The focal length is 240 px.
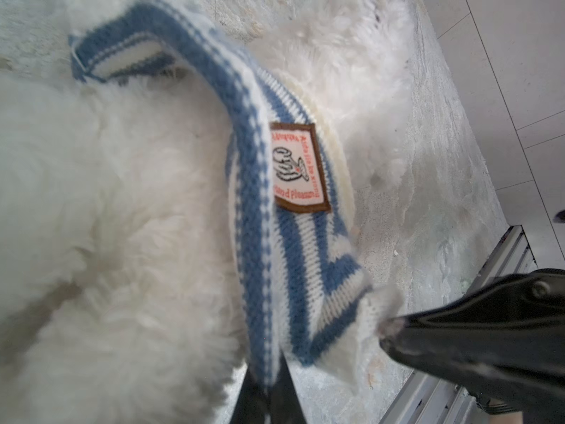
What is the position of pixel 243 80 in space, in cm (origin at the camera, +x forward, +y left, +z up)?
(5.6, 0.9, 2.8)

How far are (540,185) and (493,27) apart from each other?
300 millimetres

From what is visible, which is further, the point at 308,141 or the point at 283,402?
the point at 308,141

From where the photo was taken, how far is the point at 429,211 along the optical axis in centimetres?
33.4

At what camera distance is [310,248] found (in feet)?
0.279

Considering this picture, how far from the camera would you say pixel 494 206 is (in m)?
0.483

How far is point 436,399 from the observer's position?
0.815 feet

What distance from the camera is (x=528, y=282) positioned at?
0.105 m

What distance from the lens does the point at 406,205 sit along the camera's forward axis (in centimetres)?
30.4

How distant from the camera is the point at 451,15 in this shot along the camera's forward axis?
0.542 m

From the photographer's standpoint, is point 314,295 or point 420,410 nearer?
point 314,295

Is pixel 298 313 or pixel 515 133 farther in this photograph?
pixel 515 133

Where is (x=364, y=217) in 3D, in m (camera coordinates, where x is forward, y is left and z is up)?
(0.251, -0.084, -0.007)

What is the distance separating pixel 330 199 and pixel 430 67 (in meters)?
0.492

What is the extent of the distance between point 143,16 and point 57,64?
105mm

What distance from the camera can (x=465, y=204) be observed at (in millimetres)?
406

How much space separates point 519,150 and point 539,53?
0.511ft
